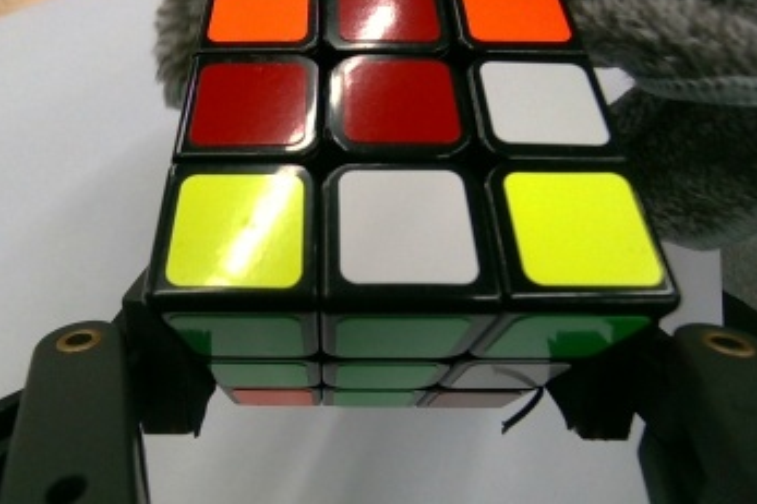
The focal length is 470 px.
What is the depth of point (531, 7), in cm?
7.9
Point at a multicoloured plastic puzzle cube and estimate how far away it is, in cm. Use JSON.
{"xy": [406, 256], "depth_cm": 6.0}
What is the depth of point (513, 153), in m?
0.066
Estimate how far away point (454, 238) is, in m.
0.061
